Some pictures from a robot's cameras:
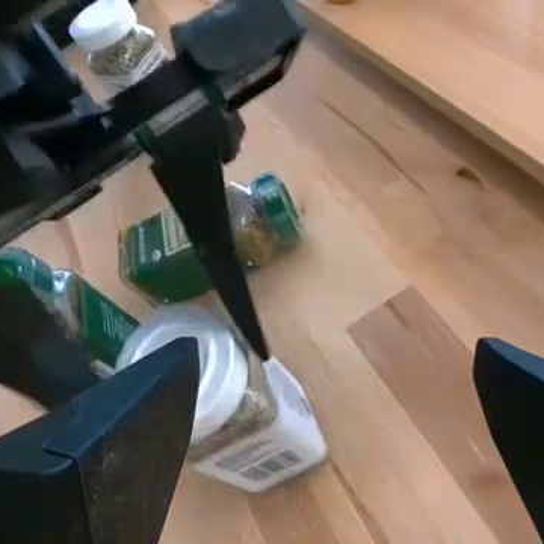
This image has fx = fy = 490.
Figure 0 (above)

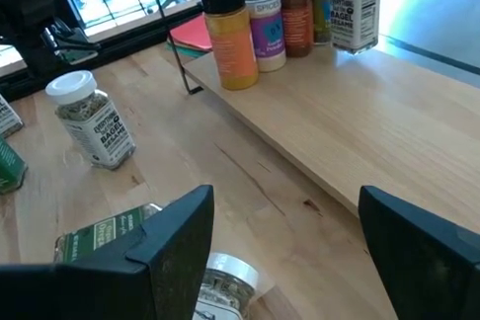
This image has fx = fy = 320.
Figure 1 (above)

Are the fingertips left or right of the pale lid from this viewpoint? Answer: Right.
